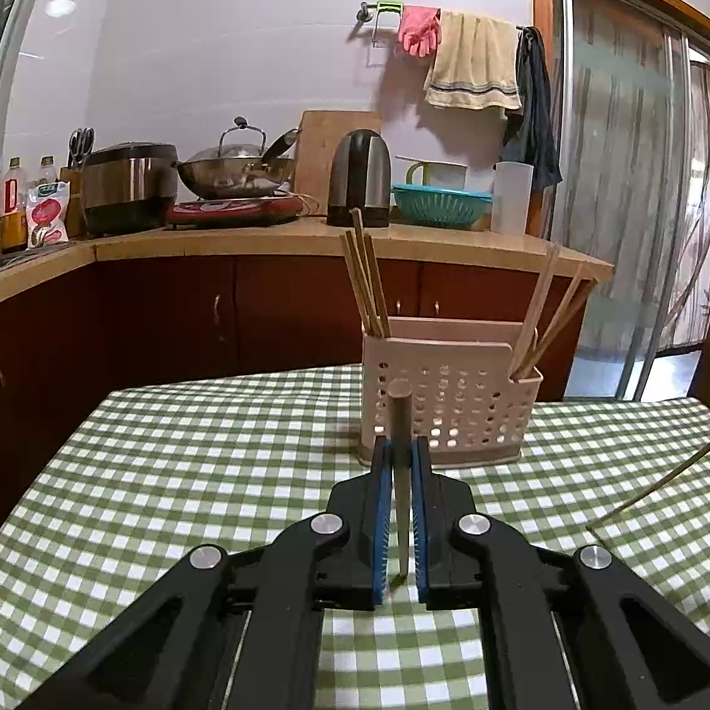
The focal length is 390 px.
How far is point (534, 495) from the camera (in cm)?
37.1
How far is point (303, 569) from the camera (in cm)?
6.3
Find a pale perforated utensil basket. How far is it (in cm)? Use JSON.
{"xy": [473, 414], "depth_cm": 38.3}
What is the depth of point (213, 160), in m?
0.75
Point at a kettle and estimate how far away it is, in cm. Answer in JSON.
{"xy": [362, 161], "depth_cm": 76.1}
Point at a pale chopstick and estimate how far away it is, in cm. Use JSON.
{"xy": [369, 243], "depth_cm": 29.0}
